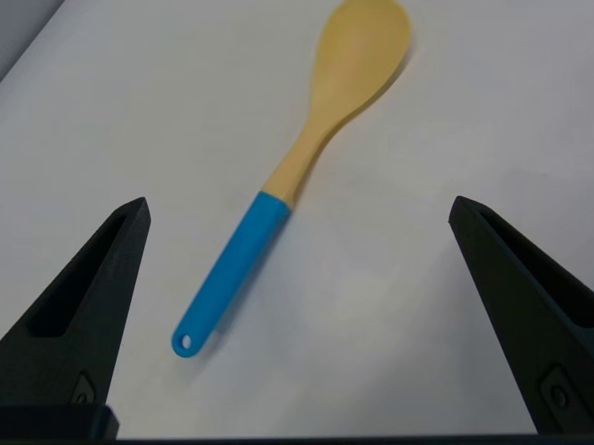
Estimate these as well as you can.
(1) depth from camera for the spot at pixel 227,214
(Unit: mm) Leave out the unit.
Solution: 189
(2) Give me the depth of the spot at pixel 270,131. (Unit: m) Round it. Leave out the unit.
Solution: 0.19
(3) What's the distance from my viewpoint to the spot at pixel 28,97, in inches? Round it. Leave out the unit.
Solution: 10
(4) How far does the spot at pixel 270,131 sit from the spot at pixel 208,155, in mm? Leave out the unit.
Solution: 34
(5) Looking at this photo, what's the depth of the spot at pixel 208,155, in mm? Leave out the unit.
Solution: 200
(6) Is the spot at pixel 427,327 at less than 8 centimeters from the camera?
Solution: No.
